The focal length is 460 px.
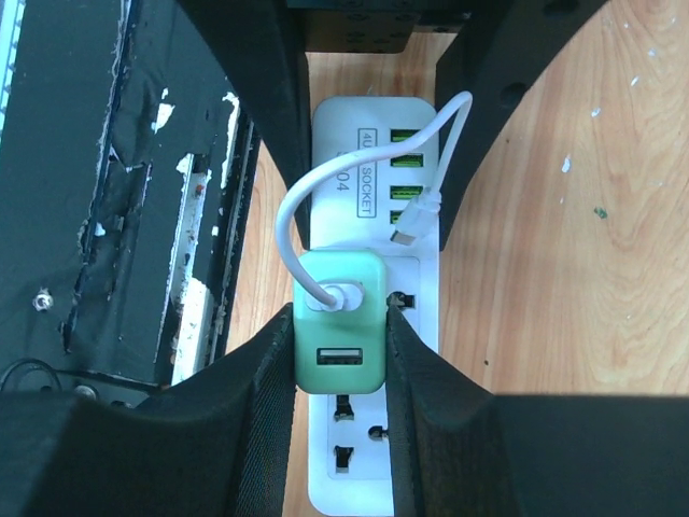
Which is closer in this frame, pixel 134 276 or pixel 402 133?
pixel 402 133

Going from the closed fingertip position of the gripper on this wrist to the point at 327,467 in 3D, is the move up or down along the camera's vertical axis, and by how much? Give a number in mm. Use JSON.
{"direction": "down", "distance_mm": 55}

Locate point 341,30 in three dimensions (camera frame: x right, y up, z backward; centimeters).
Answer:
(-0.1, 7.7, -15.6)

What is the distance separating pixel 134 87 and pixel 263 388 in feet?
0.638

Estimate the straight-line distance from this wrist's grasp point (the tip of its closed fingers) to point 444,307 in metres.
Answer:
0.069

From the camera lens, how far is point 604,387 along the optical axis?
0.630ft

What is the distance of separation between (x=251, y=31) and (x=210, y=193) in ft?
0.397

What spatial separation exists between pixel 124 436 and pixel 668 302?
0.715 feet

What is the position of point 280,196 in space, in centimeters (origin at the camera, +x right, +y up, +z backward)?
(-2.9, 2.8, -21.4)

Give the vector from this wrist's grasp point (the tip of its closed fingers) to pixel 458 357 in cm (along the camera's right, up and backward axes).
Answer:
(5.0, -2.4, -5.1)

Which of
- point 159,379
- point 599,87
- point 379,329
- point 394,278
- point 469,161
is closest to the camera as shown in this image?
point 379,329

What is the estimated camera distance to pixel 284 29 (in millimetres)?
115

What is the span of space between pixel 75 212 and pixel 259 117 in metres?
0.134

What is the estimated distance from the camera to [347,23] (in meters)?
0.150

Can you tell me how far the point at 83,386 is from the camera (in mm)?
219

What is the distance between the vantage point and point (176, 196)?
0.725 feet

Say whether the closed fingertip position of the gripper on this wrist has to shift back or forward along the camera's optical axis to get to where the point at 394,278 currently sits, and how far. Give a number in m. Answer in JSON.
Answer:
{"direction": "forward", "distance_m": 0.023}

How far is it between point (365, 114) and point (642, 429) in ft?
0.517

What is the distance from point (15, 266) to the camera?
0.743 feet

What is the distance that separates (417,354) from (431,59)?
154mm

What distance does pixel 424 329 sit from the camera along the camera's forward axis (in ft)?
0.565

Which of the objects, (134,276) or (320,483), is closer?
(320,483)

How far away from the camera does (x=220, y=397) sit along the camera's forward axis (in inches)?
3.06

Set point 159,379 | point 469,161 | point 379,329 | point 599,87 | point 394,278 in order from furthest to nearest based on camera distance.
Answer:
point 159,379
point 599,87
point 394,278
point 469,161
point 379,329

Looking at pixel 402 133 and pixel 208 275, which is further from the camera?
pixel 208 275

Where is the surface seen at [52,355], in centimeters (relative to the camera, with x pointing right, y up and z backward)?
(-13.8, -4.6, -22.2)

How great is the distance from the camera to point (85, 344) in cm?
22.2
